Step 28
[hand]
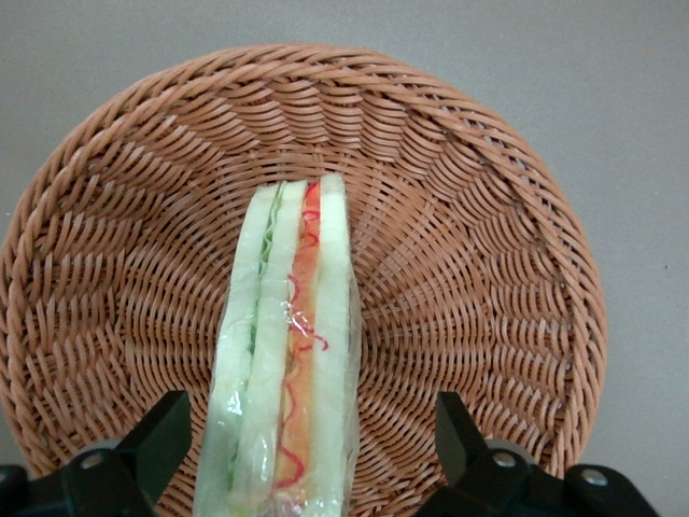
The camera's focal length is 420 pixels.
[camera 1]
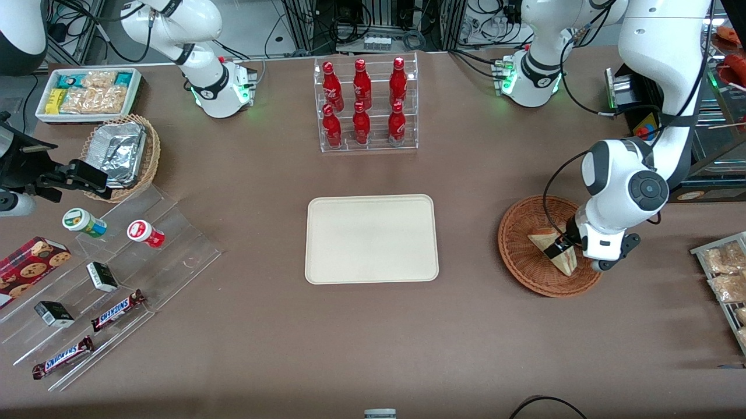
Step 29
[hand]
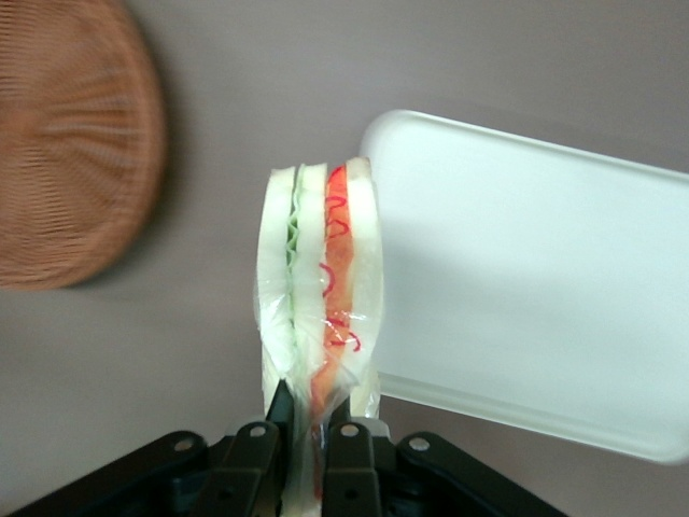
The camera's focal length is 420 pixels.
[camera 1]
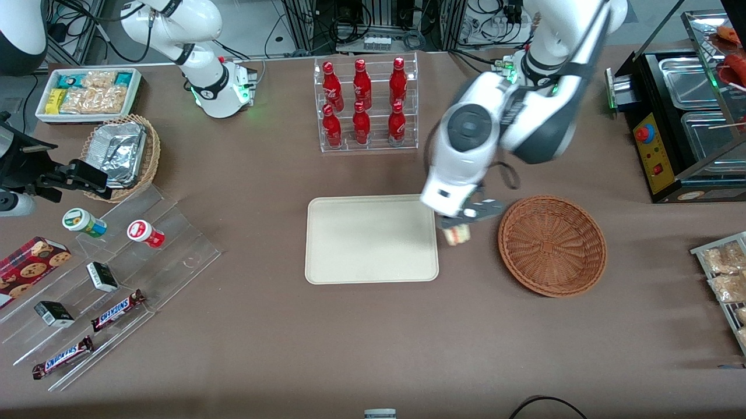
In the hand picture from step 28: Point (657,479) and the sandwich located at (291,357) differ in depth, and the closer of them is the sandwich located at (291,357).
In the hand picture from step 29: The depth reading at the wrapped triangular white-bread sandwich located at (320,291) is 15.2 centimeters.
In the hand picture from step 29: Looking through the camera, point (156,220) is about 40.5 centimeters away.
